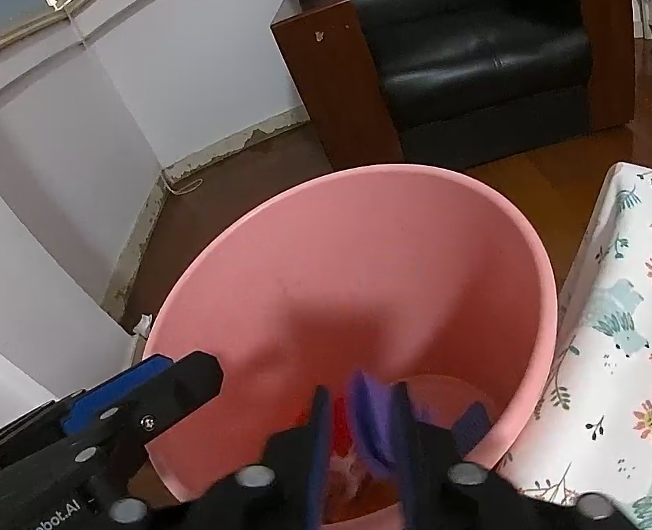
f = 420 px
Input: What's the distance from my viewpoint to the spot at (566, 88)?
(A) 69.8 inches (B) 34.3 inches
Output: B
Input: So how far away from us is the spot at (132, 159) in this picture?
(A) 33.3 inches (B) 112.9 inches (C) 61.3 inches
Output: C
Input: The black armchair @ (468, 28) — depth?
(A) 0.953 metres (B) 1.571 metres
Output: A
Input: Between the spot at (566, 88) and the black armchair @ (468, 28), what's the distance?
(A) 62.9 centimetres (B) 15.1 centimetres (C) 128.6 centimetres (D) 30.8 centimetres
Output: D
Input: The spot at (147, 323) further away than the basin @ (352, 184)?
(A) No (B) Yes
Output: B
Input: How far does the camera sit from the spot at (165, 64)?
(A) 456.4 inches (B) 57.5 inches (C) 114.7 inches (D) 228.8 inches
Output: B
